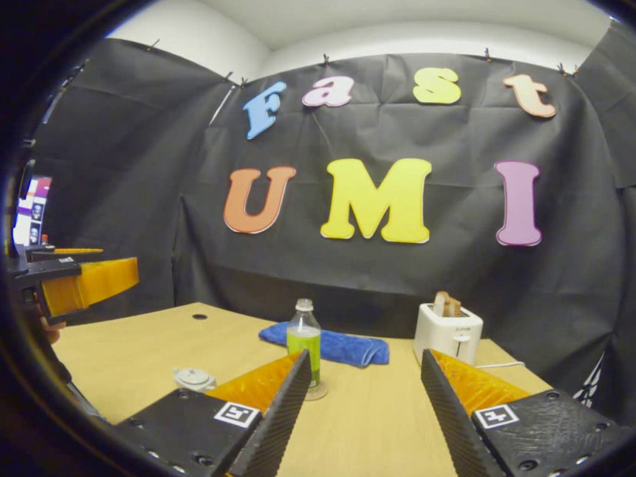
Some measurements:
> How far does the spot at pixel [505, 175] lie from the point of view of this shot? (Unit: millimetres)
roughly 522 millimetres
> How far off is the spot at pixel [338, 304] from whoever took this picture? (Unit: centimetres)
roughly 75.0 centimetres
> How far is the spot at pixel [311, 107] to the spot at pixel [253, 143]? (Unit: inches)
roughly 12.1 inches
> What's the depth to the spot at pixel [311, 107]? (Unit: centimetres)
roughly 90.5 centimetres
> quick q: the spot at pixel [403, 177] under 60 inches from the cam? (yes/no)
yes
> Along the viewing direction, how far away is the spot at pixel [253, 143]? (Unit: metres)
roughly 1.015 metres
